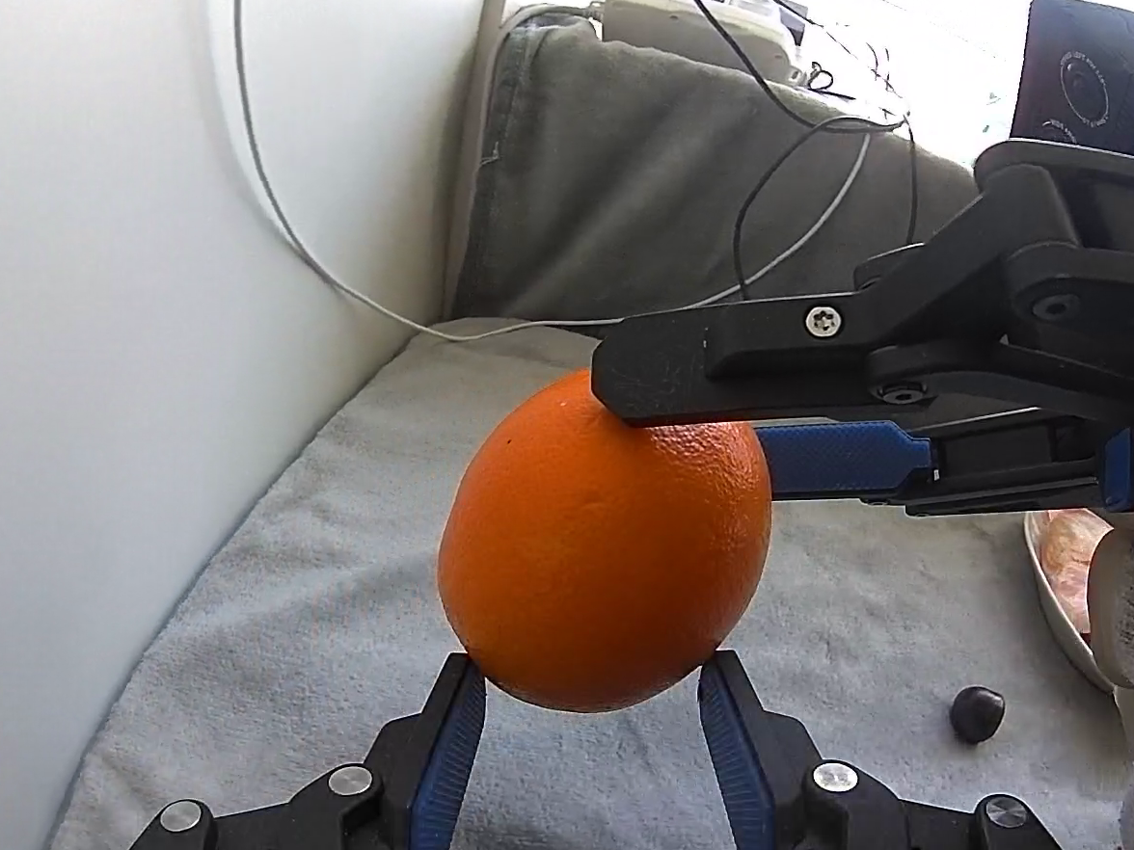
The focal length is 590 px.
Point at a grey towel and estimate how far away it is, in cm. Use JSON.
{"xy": [296, 606], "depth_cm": 18.7}
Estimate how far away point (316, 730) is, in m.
0.16
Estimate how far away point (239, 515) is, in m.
0.21
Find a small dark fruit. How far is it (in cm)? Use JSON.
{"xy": [978, 712], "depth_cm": 19.5}
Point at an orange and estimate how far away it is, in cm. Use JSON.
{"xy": [605, 539], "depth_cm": 9.1}
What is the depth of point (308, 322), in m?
0.23
